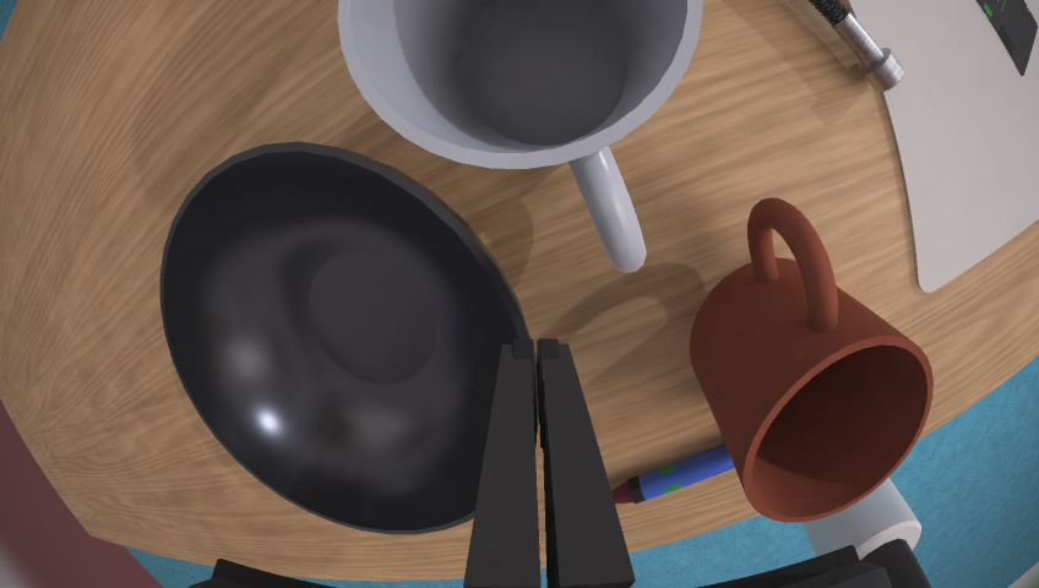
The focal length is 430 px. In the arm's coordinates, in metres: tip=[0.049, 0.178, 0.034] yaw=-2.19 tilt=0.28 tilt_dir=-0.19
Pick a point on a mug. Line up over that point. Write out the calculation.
Mug: at (526, 85)
Going straight down, the gripper lands at: (550, 263)
Gap right in the image: about -0.010 m
Gap up in the image: about 0.074 m
Image right, in the arm's axes = (cos(yaw), sin(yaw)) = (cos(-2.19), sin(-2.19)) = (-0.580, -0.814)
Image up, in the arm's axes = (-sin(yaw), cos(yaw)) = (0.814, -0.580)
Move = gap right * image right + gap up * image up = -0.010 * (-0.580, -0.814) + 0.074 * (0.814, -0.580) = (0.066, -0.035) m
New position = tip + move = (0.049, 0.178) + (0.066, -0.035) = (0.115, 0.143) m
Length of the move = sqrt(0.066^2 + (-0.035)^2) = 0.075 m
Lined up already (within 0.02 m)? 0.075 >= 0.02, so no
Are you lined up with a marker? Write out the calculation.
Marker: at (674, 475)
Going straight down, the gripper lands at: (550, 263)
Gap right in the image: about 0.069 m
Gap up in the image: about -0.107 m
Image right, in the arm's axes = (cos(yaw), sin(yaw)) = (cos(-2.19), sin(-2.19)) = (-0.580, -0.814)
Image up, in the arm's axes = (-sin(yaw), cos(yaw)) = (0.814, -0.580)
Move = gap right * image right + gap up * image up = 0.069 * (-0.580, -0.814) + (-0.107) * (0.814, -0.580) = (-0.127, 0.006) m
New position = tip + move = (0.049, 0.178) + (-0.127, 0.006) = (-0.078, 0.184) m
Length of the move = sqrt((-0.127)^2 + 0.006^2) = 0.127 m
Lined up (within 0.02 m)? 0.127 >= 0.02, so no
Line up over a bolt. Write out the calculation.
Bolt: at (874, 59)
Going straight down, the gripper lands at: (550, 263)
Gap right in the image: about 0.137 m
Gap up in the image: about 0.101 m
Image right, in the arm's axes = (cos(yaw), sin(yaw)) = (cos(-2.19), sin(-2.19)) = (-0.580, -0.814)
Image up, in the arm's axes = (-sin(yaw), cos(yaw)) = (0.814, -0.580)
Move = gap right * image right + gap up * image up = 0.137 * (-0.580, -0.814) + 0.101 * (0.814, -0.580) = (0.003, -0.170) m
New position = tip + move = (0.049, 0.178) + (0.003, -0.170) = (0.052, 0.008) m
Length of the move = sqrt(0.003^2 + (-0.170)^2) = 0.170 m
Lined up already (within 0.02 m)? 0.170 >= 0.02, so no
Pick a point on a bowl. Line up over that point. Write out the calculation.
Bowl: at (340, 333)
Going straight down, the gripper lands at: (550, 263)
Gap right in the image: about -0.104 m
Gap up in the image: about -0.037 m
Image right, in the arm's axes = (cos(yaw), sin(yaw)) = (cos(-2.19), sin(-2.19)) = (-0.580, -0.814)
Image up, in the arm's axes = (-sin(yaw), cos(yaw)) = (0.814, -0.580)
Move = gap right * image right + gap up * image up = -0.104 * (-0.580, -0.814) + (-0.037) * (0.814, -0.580) = (0.030, 0.106) m
New position = tip + move = (0.049, 0.178) + (0.030, 0.106) = (0.079, 0.284) m
Length of the move = sqrt(0.030^2 + 0.106^2) = 0.110 m
Lined up already (within 0.02 m)? 0.110 >= 0.02, so no
